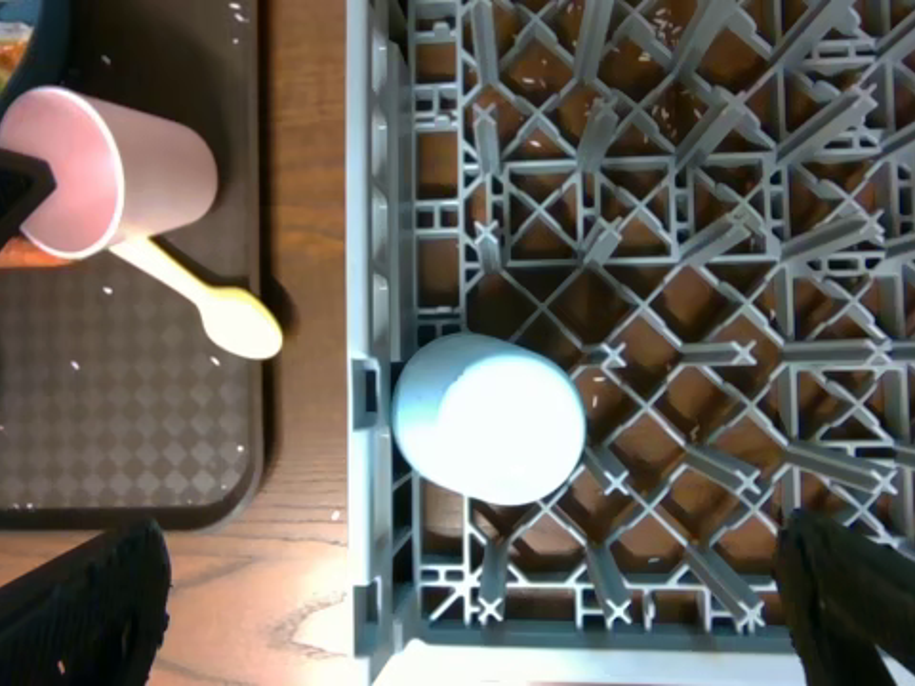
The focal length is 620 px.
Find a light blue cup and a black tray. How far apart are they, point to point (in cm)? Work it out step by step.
Light blue cup: at (488, 408), depth: about 22.6 cm
Black tray: at (124, 439), depth: about 37.3 cm
Gap in the image plane: about 21.6 cm
Depth gap = 37.3 - 22.6 = 14.7 cm
Straight-line distance = sqrt(gap in the image plane^2 + depth gap^2) = sqrt(21.6^2 + 14.7^2) = 26.1 cm
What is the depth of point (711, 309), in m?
0.339
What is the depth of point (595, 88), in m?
0.341
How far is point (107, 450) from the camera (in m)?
0.374
